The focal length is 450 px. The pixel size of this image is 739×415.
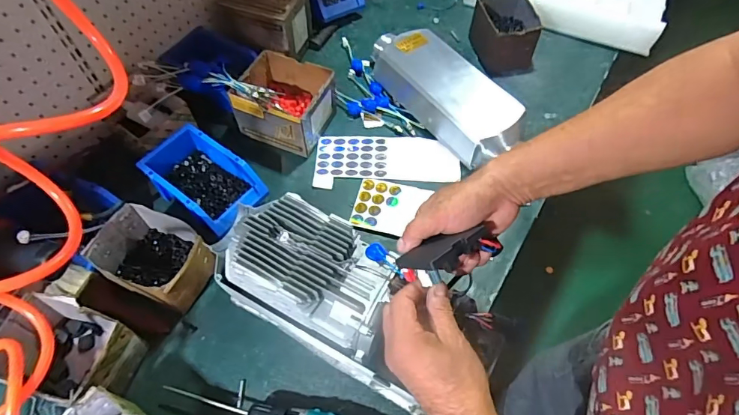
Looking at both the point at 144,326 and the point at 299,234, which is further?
the point at 144,326

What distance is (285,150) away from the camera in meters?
0.837

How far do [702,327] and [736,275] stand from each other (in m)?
0.040

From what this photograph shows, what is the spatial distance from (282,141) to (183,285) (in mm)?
313

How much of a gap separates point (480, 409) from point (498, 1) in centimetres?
87.7

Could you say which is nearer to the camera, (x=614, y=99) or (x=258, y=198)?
(x=614, y=99)

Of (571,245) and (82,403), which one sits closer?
(82,403)

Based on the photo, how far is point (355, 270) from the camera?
512mm

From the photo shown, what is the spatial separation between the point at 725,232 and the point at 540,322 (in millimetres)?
1350

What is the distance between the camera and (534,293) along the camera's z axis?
1.512m

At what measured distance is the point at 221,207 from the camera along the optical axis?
749 millimetres

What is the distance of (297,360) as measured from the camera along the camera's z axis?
0.642 m

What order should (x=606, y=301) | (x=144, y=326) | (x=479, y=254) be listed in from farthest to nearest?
(x=606, y=301)
(x=144, y=326)
(x=479, y=254)

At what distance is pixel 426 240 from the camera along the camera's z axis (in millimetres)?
469

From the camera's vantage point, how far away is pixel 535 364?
0.864 metres

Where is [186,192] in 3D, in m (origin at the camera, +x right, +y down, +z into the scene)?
(-0.309, -0.026, 0.755)

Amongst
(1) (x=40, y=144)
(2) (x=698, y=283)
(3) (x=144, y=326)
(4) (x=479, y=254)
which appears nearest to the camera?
(2) (x=698, y=283)

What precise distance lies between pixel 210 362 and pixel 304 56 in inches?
25.61

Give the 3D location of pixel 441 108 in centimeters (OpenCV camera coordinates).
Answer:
(13.5, -18.5, 83.0)

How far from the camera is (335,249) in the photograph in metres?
0.528

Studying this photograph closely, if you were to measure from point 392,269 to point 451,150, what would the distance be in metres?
0.384

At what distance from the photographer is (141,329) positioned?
2.154 ft

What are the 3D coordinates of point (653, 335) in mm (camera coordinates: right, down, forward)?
(195, 88, 306)
